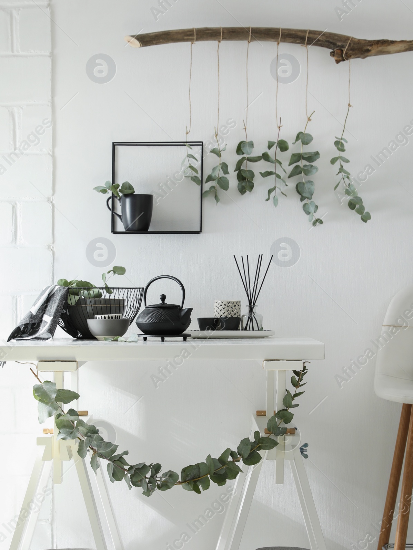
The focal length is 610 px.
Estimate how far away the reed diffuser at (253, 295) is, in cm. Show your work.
Edge pixels: (248, 255), (252, 330)
Actual size ~ 24.4 cm
Size in the image = sqrt((252 - 248)**2 + (330 - 255)**2) = 75 px
Depth = focal length * actual size / size in the image = 610 * 24.4 / 75 = 198.5 cm
